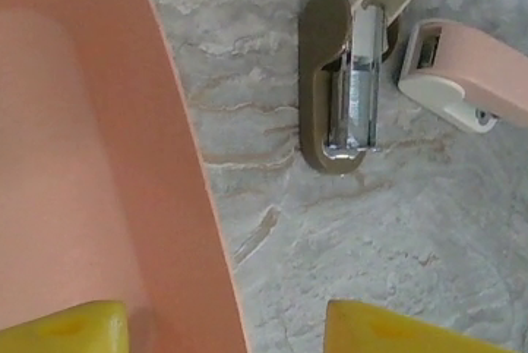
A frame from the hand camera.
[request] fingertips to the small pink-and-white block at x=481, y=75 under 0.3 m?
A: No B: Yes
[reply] B: Yes
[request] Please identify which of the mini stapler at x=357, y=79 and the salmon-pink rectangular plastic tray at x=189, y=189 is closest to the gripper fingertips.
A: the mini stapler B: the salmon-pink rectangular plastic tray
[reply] B: the salmon-pink rectangular plastic tray
